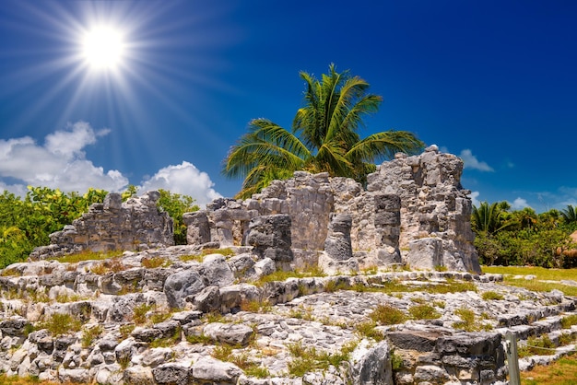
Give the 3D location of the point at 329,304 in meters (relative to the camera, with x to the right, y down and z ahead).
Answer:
(0.69, 1.89, 8.38)

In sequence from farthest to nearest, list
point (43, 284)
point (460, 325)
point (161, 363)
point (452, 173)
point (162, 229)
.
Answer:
point (162, 229)
point (452, 173)
point (43, 284)
point (460, 325)
point (161, 363)

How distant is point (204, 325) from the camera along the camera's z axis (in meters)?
7.02

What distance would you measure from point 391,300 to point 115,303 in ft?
15.5

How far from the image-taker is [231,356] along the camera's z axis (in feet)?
19.7

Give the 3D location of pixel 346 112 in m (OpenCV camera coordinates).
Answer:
(2.75, -3.80, 23.70)

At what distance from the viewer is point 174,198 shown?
2903cm

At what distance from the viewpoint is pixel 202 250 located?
44.2ft

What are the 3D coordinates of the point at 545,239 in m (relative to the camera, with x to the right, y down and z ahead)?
(14.32, 2.60, 27.75)

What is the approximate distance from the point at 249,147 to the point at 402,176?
8591 mm

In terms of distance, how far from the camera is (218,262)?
872 cm

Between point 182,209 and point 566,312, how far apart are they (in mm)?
20197

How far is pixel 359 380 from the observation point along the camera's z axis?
18.0ft

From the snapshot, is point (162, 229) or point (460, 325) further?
point (162, 229)

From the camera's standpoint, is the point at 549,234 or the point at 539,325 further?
the point at 549,234

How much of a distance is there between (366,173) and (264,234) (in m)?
13.8

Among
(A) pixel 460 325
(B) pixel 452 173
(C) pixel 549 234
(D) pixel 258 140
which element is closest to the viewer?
(A) pixel 460 325

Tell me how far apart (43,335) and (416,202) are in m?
11.1

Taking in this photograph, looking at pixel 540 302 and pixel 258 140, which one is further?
pixel 258 140

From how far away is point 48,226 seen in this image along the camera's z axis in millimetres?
19234

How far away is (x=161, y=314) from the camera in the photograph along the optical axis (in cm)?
744

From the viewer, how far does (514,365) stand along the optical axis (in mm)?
5430

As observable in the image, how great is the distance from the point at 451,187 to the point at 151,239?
998cm
